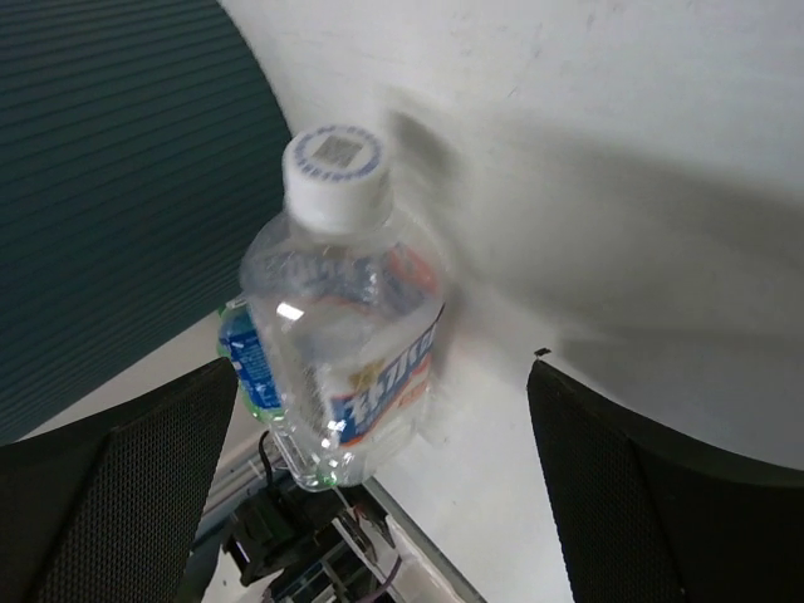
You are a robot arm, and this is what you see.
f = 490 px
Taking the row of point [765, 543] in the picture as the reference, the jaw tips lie above it.
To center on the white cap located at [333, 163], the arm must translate left.
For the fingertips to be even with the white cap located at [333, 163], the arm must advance 3.1 cm.
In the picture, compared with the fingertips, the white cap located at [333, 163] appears higher.
